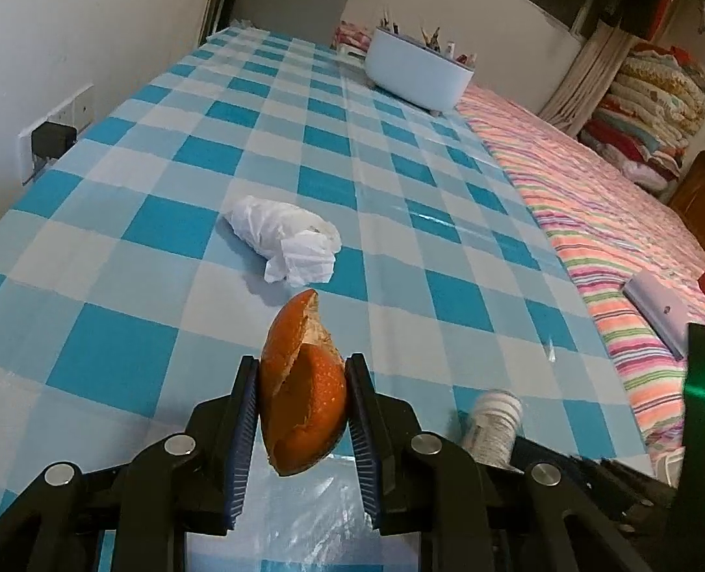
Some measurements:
The straight-line distance between the surface at (x=206, y=67) and the surface at (x=585, y=506) is 64 cm.
Out of the surface at (x=206, y=67) and the surface at (x=623, y=191), the one further from the camera is the surface at (x=623, y=191).
Along the depth axis, the surface at (x=430, y=193) lies beyond the surface at (x=418, y=436) by 37 cm.
The 3D distance between the surface at (x=57, y=286) and the surface at (x=430, y=193) comes to 39 cm.
From where the picture was taken, the surface at (x=57, y=286) is about 19 cm away.
Between the surface at (x=585, y=506) and the surface at (x=541, y=287), the lens is nearest to the surface at (x=585, y=506).
